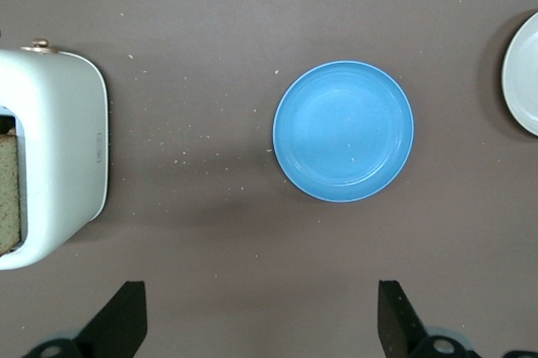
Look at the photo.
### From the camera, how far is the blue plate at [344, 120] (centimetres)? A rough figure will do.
56 centimetres

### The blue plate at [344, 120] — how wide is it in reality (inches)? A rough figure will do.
8 inches

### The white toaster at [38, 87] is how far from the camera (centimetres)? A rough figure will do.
37 centimetres

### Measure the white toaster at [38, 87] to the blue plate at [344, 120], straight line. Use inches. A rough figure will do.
15 inches

